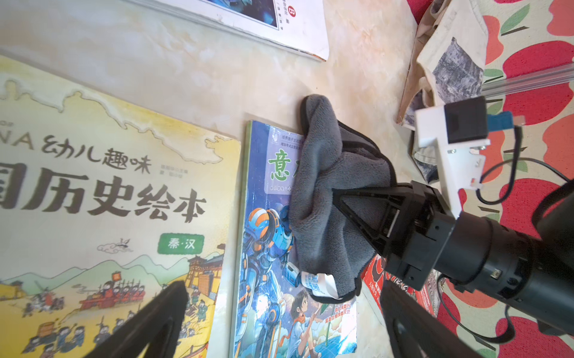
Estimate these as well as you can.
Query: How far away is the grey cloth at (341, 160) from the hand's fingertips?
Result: Roughly 5.9 in
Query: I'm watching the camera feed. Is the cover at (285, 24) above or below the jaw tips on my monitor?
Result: Above
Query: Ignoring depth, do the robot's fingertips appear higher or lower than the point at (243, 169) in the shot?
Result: Lower
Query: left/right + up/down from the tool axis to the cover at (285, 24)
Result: 0.1 in to the right, 5.0 in up
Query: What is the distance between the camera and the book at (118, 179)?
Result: Roughly 5.2 in
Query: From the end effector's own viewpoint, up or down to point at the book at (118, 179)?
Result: Up
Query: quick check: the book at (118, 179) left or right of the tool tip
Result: Left
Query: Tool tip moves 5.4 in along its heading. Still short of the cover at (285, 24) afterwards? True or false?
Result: True
